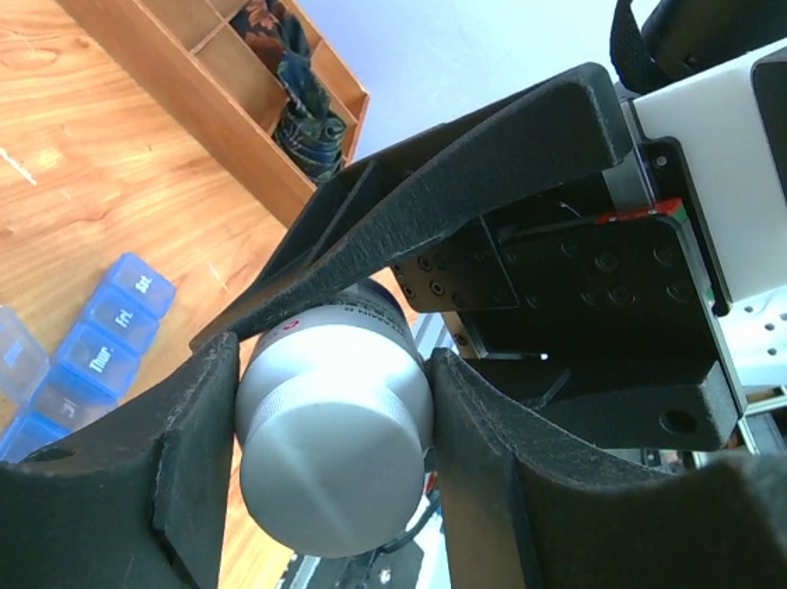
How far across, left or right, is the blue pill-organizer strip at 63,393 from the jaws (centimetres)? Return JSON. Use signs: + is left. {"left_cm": 14.1}
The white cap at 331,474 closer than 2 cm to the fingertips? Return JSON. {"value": false}
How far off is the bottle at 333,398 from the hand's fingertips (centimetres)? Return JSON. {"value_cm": 4.2}
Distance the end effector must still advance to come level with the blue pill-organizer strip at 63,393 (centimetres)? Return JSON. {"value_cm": 4.8}
